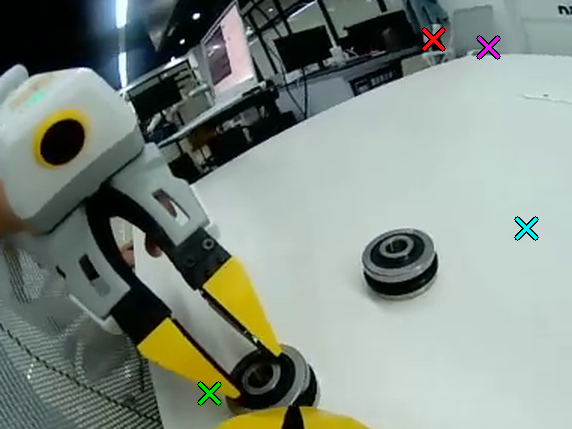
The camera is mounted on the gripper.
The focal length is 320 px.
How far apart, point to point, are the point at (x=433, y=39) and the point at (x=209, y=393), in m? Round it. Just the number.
2.44
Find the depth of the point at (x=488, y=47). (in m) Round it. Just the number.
1.67
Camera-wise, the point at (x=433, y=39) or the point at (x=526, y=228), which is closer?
point at (x=526, y=228)
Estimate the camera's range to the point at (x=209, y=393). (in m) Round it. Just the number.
0.15
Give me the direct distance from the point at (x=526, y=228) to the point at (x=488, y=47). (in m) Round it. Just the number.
2.31
